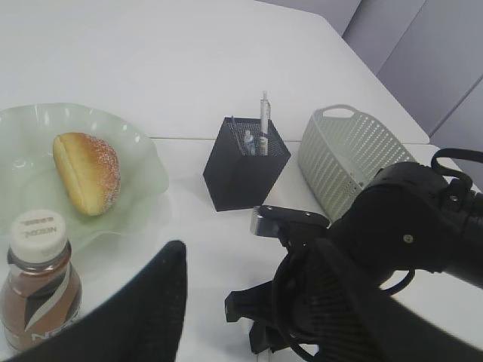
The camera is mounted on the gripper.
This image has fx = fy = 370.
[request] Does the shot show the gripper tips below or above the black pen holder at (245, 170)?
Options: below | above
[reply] below
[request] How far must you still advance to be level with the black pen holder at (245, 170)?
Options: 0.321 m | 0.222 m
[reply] 0.321 m
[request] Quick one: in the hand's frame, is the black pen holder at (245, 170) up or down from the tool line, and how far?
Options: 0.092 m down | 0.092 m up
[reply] 0.092 m down
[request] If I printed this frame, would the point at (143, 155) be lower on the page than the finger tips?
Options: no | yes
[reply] no
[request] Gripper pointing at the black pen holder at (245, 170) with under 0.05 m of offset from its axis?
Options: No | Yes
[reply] No
